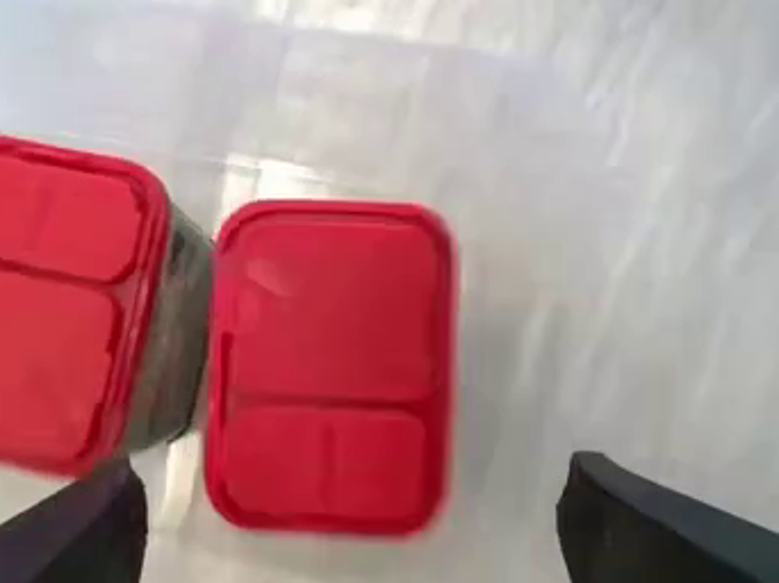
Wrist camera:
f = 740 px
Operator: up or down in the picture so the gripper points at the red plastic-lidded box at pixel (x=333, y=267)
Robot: up
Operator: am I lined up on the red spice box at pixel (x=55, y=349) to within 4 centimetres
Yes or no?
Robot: no
